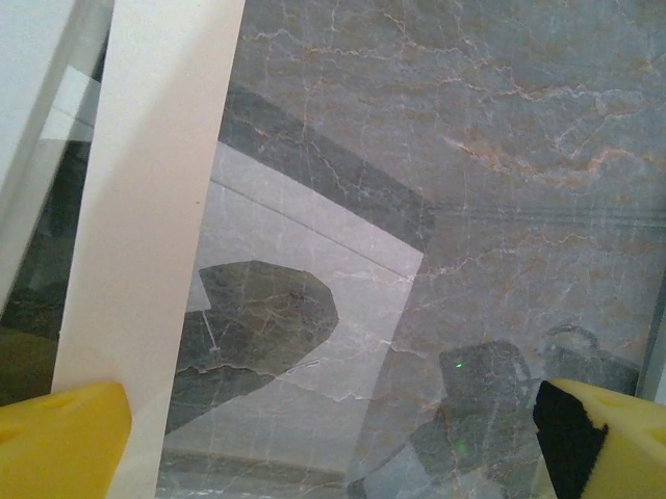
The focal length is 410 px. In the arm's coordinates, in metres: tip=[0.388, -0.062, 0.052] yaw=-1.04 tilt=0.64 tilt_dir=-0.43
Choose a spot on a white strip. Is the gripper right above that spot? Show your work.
White strip: at (170, 57)
Going straight down, the gripper lands at: (268, 351)
Gap right in the image ≈ -0.026 m
Gap up in the image ≈ 0.079 m
Image right, in the arm's axes = (cos(yaw), sin(yaw)) = (cos(-1.04), sin(-1.04)) = (0.506, -0.862)
Image up, in the arm's axes = (-sin(yaw), cos(yaw)) = (0.862, 0.506)
Move = gap right * image right + gap up * image up = -0.026 * (0.506, -0.862) + 0.079 * (0.862, 0.506) = (0.055, 0.062) m
Goal = tip + move = (0.388, -0.062) + (0.055, 0.062) = (0.443, 0.000) m
Distance to move = sqrt(0.055^2 + 0.062^2) = 0.083 m
Lined up (within 0.02 m)? 0.083 >= 0.02, so no
